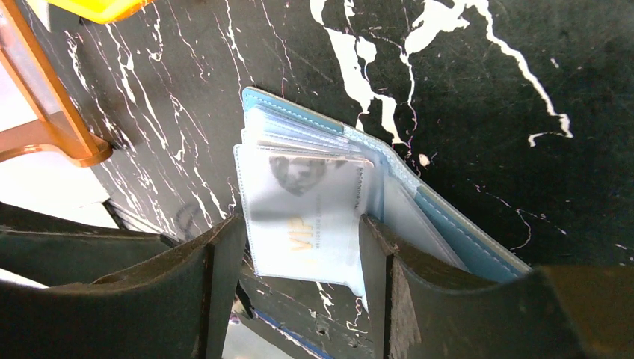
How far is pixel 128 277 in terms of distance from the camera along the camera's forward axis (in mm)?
76

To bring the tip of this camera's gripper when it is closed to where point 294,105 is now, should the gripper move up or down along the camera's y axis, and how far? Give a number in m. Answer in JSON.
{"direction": "up", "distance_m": 0.052}

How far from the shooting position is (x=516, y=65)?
0.084 meters

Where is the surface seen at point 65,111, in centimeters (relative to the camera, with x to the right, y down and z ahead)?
(-25.5, -7.3, 32.4)

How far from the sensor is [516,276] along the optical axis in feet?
0.295

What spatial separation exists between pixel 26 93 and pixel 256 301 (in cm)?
41.4

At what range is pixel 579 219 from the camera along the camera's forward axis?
0.308 feet

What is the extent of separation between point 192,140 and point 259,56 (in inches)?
4.44

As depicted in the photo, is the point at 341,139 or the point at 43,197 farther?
the point at 43,197

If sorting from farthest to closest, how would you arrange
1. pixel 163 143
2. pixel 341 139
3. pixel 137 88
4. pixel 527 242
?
pixel 163 143, pixel 137 88, pixel 341 139, pixel 527 242

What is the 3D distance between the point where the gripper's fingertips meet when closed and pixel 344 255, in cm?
3.2

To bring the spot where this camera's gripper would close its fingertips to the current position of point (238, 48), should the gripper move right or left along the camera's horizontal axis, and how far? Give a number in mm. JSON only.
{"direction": "left", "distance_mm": 29}

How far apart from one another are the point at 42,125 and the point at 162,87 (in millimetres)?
349

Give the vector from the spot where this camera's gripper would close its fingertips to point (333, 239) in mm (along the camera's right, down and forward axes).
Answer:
(16, 10, 8)

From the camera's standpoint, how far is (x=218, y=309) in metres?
0.106

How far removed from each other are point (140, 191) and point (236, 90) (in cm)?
30.6

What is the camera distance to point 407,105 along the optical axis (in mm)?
110

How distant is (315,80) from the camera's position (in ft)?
0.425

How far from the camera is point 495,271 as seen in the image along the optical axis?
0.299 feet

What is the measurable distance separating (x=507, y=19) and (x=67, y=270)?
0.714 feet

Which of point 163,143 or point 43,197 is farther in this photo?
point 43,197

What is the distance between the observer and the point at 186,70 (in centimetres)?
18.7

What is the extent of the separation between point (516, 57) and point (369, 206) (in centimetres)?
7.6

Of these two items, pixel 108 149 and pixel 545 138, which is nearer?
pixel 545 138

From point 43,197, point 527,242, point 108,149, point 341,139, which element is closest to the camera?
point 527,242

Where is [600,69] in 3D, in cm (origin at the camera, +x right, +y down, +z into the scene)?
(6.5, -2.6, 7.4)

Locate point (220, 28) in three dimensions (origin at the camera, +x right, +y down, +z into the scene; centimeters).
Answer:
(-4.5, -7.1, 14.9)
